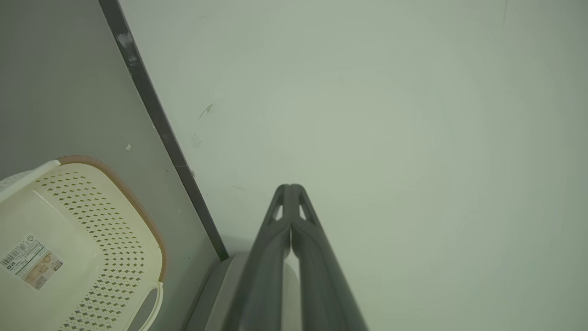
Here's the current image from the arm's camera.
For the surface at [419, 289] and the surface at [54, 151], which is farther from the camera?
the surface at [419, 289]
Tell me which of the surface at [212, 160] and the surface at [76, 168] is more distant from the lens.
the surface at [212, 160]
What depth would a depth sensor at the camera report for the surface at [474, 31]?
41.7 centimeters
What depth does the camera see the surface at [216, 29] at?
48.7 centimeters
